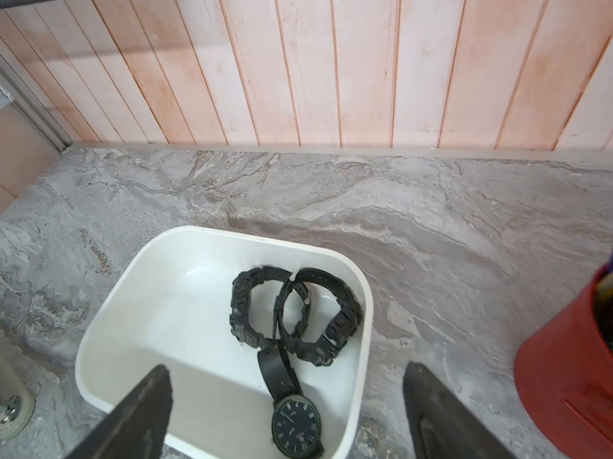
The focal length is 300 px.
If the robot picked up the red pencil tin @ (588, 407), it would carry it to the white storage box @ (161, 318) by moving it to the left in the frame.
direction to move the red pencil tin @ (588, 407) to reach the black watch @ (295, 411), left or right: left
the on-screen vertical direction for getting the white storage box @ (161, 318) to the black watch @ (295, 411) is down
